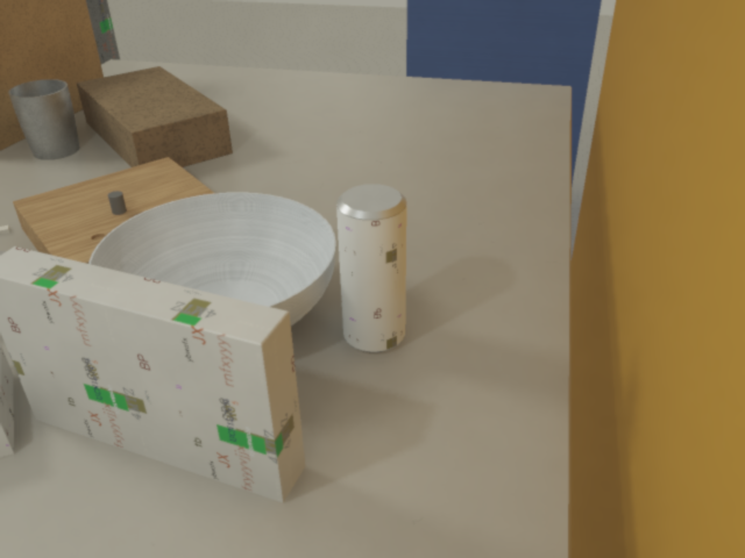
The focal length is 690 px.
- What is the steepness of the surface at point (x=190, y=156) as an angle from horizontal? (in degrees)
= 90
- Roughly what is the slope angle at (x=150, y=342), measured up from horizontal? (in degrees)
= 90
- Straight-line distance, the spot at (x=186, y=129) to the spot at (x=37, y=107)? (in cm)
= 18.9
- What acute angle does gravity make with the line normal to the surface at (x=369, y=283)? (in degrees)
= 90
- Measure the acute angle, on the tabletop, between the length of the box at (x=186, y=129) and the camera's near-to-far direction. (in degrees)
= 35
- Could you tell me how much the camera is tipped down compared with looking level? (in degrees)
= 34
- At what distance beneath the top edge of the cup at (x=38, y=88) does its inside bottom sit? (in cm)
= 8.1
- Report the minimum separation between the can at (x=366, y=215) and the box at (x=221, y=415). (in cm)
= 12.4
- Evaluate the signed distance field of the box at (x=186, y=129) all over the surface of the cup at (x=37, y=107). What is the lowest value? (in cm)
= 2.8
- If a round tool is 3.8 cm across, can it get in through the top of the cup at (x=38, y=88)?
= yes
